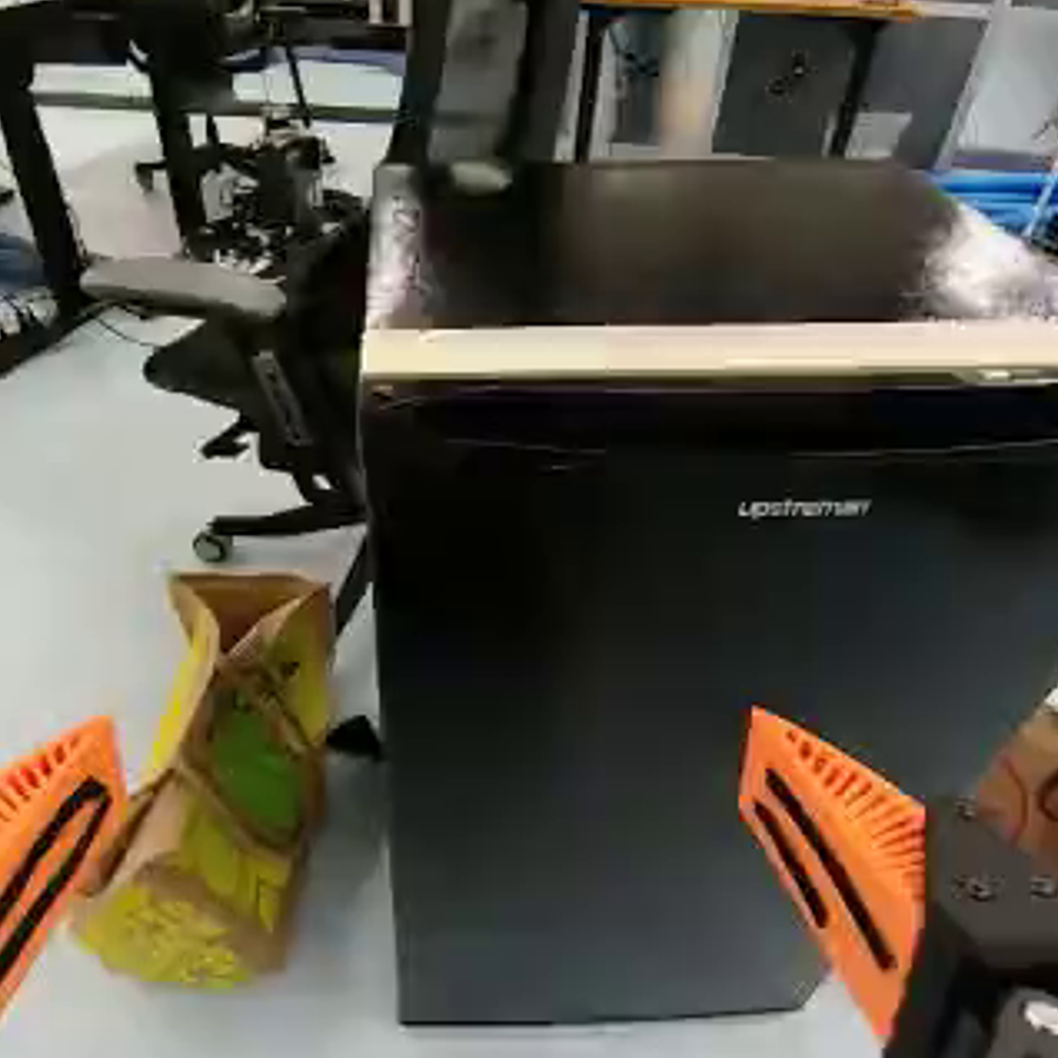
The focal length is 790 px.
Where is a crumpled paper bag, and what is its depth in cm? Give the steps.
Location: (231, 810)
Opposite edges: (167, 982), (271, 572)
Apparent span = √((271 − 167)² + (982 − 572)²) = 423 px
Actual span ≈ 48.3 cm
Depth = focal length × actual span / apparent span = 790 × 48.3 / 423 = 90.2 cm
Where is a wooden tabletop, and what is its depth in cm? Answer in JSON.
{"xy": [830, 4], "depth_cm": 224.1}
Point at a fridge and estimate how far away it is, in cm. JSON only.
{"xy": [643, 647], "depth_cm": 48.6}
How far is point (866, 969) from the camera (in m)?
0.129
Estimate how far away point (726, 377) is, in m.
0.395
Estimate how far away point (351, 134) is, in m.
4.150
